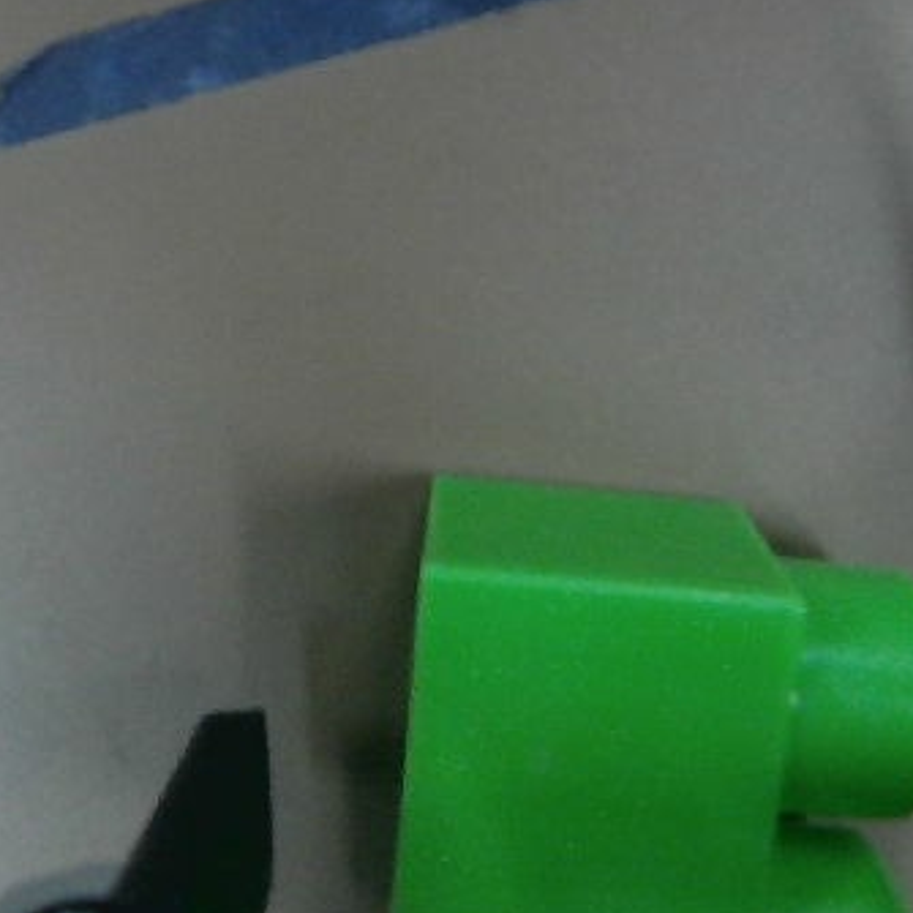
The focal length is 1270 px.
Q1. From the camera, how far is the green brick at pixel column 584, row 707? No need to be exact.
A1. 0.12 m

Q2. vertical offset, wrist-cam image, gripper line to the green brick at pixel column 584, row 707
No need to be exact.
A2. up by 0.02 m

